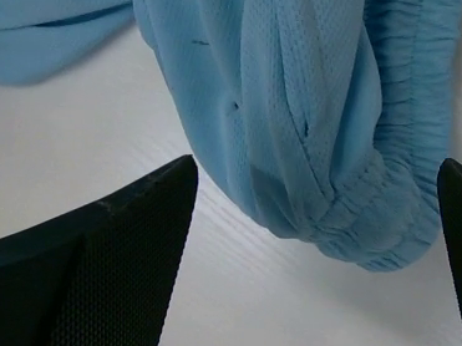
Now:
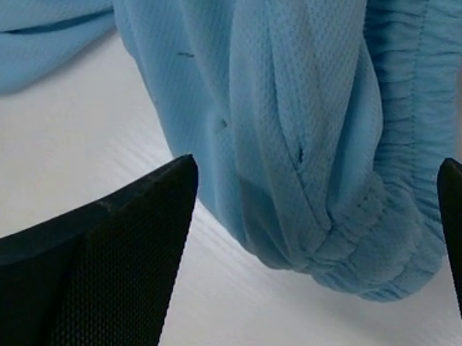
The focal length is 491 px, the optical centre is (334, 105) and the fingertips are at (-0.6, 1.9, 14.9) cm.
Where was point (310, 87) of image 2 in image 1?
[314, 67]
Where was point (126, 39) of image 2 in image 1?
[144, 29]
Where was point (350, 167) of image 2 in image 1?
[352, 142]
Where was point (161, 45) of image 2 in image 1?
[177, 34]
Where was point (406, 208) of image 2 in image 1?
[404, 182]
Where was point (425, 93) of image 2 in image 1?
[422, 77]
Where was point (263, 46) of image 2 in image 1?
[271, 31]
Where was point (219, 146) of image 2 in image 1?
[231, 127]
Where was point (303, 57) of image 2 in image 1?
[307, 40]
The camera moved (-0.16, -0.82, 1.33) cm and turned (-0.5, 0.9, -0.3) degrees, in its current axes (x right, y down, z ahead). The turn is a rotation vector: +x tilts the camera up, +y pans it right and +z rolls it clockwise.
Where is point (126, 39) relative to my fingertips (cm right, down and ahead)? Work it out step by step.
Match in image 1: (144, 29)
Lens distortion: small
Without the rotation = (144, 29) rotated by (0.5, -0.9, 0.3) degrees = (135, 23)
Parallax in y = 23 - 39 = -16 px
Pixels from centre = 23 - 105 = -82 px
Depth = (focal length * move down - pixels from centre * move ahead) / parallax = (491 * (-0.82) - (-82) * 1.33) / (-16) = (-402.62 - (-109.06)) / (-16) = -293.56 / (-16) = 18.3 cm
Right of the camera = (x - centre x) * depth / focal length = (126 - 334) * 18.3 / 491 = -7.8 cm
Down from the camera = (y - centre y) * depth / focal length = (39 - 105) * 18.3 / 491 = -2.5 cm
Offset = (right, down, depth) - fingertips = (-7.8, -2.5, 18.3) - (-0.6, 1.9, 14.9) = (-7.2, -4.4, 3.4) cm
If I closed now, would that point be between the fingertips? no
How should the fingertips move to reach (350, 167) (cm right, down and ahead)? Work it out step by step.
Match in image 1: (352, 142)
Lens distortion: small
Without the rotation = (352, 142) rotated by (0.5, -0.9, 0.3) degrees = (344, 138)
Parallax in y = 138 - 167 = -29 px
Pixels from centre = 138 - 105 = 33 px
Depth = (focal length * move down - pixels from centre * move ahead) / parallax = (491 * (-0.82) - 33 * 1.33) / (-29) = (-402.62 - 43.89) / (-29) = -446.51 / (-29) = 15.4 cm
Right of the camera = (x - centre x) * depth / focal length = (350 - 334) * 15.4 / 491 = 0.5 cm
Down from the camera = (y - centre y) * depth / focal length = (167 - 105) * 15.4 / 491 = 1.9 cm
Offset = (right, down, depth) - fingertips = (0.5, 1.9, 15.4) - (-0.6, 1.9, 14.9) = (1.1, 0.0, 0.5) cm
If I closed now, would that point be between the fingertips? yes
